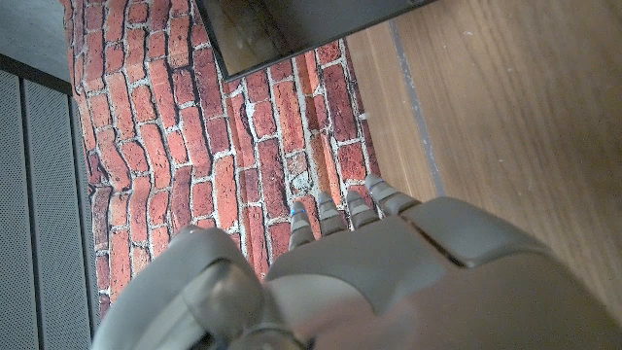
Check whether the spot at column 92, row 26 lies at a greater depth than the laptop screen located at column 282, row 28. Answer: yes
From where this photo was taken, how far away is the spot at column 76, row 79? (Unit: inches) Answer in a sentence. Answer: In camera coordinates, the spot at column 76, row 79 has a depth of 26.0 in.
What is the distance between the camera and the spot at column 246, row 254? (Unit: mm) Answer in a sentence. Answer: The depth of the spot at column 246, row 254 is 545 mm.
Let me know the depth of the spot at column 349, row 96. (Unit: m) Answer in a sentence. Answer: Along the camera's viewing axis, the spot at column 349, row 96 is 0.543 m out.
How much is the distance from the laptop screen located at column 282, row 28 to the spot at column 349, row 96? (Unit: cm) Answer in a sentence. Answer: The segment joining the laptop screen located at column 282, row 28 and the spot at column 349, row 96 has a length of 39.2 cm.
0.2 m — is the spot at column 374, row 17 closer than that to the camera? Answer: yes
